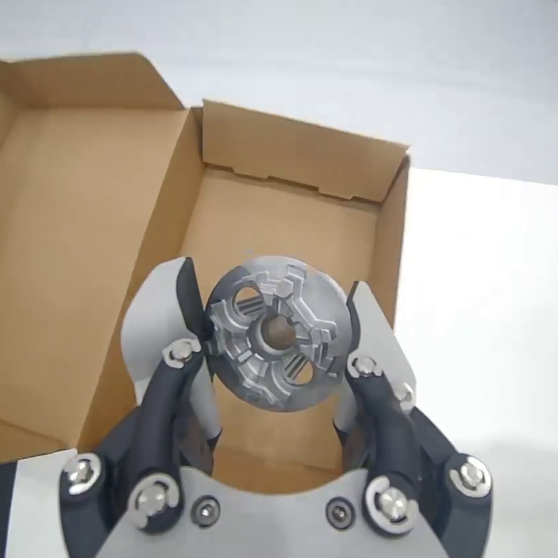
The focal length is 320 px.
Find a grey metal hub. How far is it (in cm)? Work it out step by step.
Pixel: (280, 346)
Edges: (279, 257), (279, 410)
Span in the image = 410 - 257 = 153 px
True span: about 5.5 cm
Distance = focal length * true span / span in the image = 320 * 5.5 / 153 = 11.5 cm
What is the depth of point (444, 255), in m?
0.355
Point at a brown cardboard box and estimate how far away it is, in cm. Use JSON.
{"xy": [46, 183], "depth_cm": 30.9}
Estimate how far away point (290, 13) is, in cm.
120.2
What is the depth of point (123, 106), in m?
0.314
